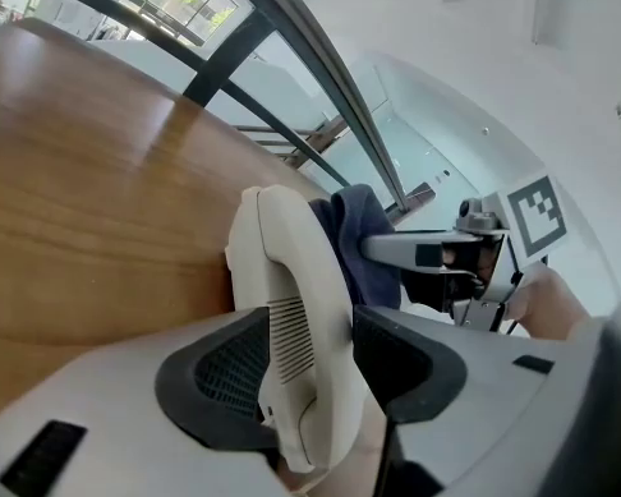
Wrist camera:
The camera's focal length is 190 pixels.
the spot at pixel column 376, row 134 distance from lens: 629mm.
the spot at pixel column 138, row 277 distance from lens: 109mm.
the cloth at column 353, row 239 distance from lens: 178mm.
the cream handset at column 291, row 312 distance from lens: 131mm.
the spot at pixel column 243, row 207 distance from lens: 144mm.
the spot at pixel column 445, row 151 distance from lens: 3279mm.
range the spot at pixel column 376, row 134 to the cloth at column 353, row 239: 650mm.
